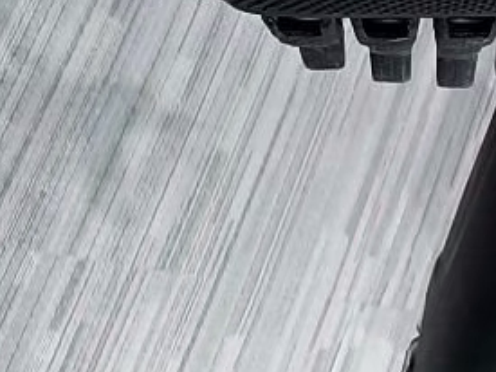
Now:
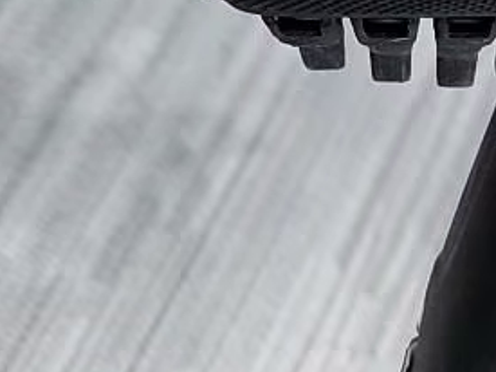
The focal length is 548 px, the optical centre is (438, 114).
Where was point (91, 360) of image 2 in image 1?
[162, 334]
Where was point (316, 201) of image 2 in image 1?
[326, 181]
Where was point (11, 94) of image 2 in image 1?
[85, 127]
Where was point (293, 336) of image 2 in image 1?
[316, 297]
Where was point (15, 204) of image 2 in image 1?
[95, 216]
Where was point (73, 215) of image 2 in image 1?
[139, 219]
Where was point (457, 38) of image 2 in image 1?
on the gripper
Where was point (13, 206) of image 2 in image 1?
[94, 218]
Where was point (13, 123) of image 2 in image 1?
[88, 150]
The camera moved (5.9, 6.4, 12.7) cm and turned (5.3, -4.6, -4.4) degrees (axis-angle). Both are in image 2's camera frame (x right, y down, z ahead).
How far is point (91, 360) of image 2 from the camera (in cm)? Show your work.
Match in image 1: (162, 334)
Lens distortion: small
Without the rotation = (162, 334) rotated by (-5.3, 4.6, 4.4) degrees = (188, 365)
Shift in x = 188 - 91 = 97 px
Pixels from centre = 188 - 438 = -250 px
Depth = (focal length · move right - pixels from centre · move ahead) / shift = (548 · 5.9 - (-250) · 12.7) / 97 = (3233.2 - (-3175)) / 97 = 6408.2 / 97 = 66.1 cm
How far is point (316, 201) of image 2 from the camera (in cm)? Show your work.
Match in image 1: (326, 181)
Lens distortion: small
Without the rotation = (326, 181) rotated by (-5.3, 4.6, 4.4) degrees = (363, 225)
Shift in x = 363 - 316 = 47 px
Pixels from centre = 363 - 438 = -75 px
Depth = (focal length · move right - pixels from centre · move ahead) / shift = (548 · 5.9 - (-75) · 12.7) / 47 = (3233.2 - (-952.5)) / 47 = 4185.7 / 47 = 89.1 cm
